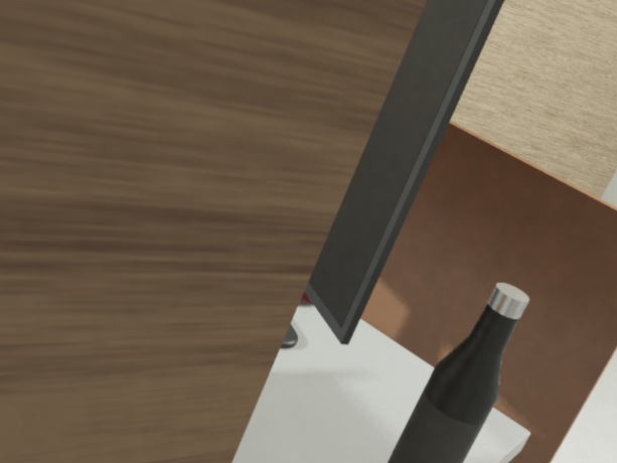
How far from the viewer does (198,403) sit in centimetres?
42.2

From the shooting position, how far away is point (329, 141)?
38.4 centimetres

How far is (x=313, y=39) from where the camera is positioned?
0.351m

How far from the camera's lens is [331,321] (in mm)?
815

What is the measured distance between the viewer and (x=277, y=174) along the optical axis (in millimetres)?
377

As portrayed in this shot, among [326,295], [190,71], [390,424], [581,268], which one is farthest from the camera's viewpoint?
[581,268]

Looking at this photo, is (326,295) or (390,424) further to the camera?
(390,424)

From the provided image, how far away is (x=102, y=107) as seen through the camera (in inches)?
12.34

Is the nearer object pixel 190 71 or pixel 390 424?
pixel 190 71

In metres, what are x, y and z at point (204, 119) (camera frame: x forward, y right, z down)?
(0.341, -0.039, -0.042)

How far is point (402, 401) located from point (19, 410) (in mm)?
695

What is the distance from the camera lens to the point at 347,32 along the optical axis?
0.359 metres

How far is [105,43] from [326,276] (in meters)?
0.549

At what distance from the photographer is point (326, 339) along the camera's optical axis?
1.077 metres

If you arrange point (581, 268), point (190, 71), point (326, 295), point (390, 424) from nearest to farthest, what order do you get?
1. point (190, 71)
2. point (326, 295)
3. point (390, 424)
4. point (581, 268)

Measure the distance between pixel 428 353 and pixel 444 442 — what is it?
60.5 centimetres

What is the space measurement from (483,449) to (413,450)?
21.4cm

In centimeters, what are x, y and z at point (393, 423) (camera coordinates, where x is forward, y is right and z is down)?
(96.0, 9.0, 20.4)

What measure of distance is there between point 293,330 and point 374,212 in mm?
302

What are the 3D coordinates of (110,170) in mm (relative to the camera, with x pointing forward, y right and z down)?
(329, -72, -22)

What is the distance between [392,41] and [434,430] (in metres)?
0.483

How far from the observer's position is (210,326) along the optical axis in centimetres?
40.1
